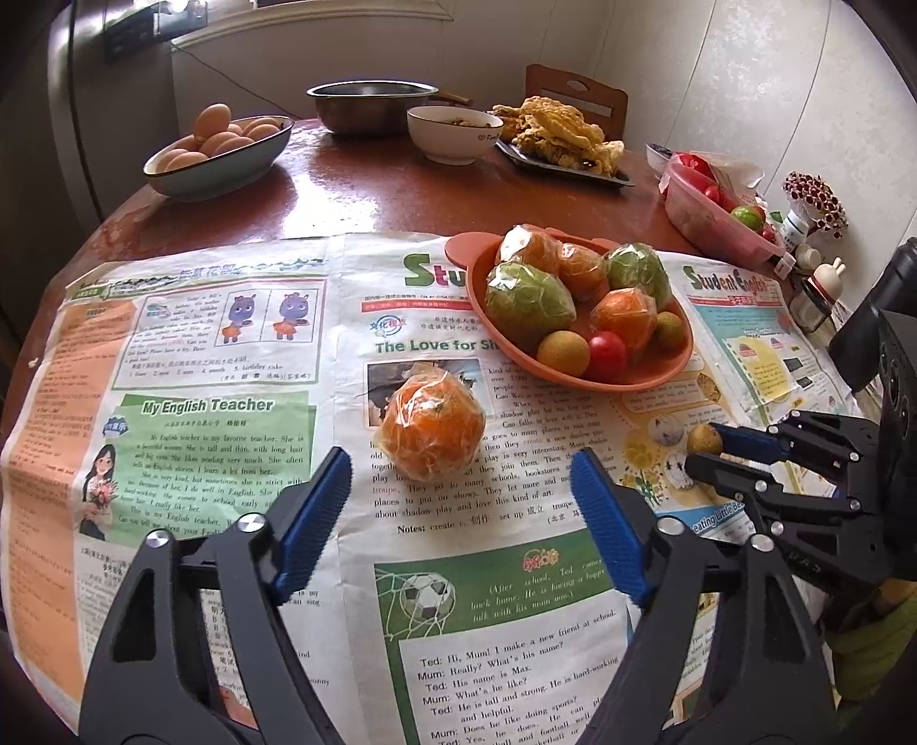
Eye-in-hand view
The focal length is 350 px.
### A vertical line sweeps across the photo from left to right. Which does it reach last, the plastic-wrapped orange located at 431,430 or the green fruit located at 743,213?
the green fruit

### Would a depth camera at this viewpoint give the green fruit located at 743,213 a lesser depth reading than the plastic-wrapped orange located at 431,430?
no

